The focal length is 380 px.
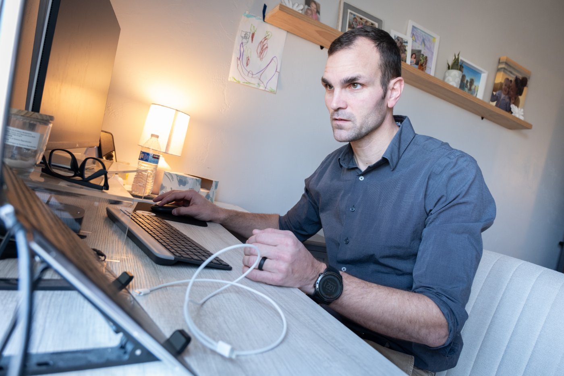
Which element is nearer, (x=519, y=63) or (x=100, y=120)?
(x=100, y=120)

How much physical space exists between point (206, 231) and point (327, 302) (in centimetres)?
46

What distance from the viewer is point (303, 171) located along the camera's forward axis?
224 cm

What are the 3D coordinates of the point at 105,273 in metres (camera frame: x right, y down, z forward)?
(-0.20, 0.10, 0.43)

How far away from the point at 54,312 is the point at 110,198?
22 cm

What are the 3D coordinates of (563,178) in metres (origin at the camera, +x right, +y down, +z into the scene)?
(2.69, -0.09, 3.62)

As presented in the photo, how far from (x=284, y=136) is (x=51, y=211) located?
5.75 ft

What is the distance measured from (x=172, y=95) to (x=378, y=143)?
1.10m

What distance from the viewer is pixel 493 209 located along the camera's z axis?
923mm

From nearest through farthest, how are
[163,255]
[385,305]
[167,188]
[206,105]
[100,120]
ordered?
[163,255], [385,305], [100,120], [167,188], [206,105]

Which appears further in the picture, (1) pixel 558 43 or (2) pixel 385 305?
(1) pixel 558 43

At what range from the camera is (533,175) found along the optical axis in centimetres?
341

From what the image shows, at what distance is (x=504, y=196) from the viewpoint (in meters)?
3.20

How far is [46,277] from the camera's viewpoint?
49 cm

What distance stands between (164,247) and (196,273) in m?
0.20

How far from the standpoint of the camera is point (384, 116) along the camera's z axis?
47.4 inches

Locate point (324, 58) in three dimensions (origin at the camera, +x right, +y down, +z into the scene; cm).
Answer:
(24, -74, 216)

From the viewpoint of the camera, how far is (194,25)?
1.83 m

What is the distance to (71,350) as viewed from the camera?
0.36 meters

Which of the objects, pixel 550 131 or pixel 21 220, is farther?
pixel 550 131

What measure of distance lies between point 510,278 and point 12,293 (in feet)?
3.40

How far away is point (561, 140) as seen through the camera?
3566 mm

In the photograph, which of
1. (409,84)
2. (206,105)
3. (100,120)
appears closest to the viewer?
(100,120)
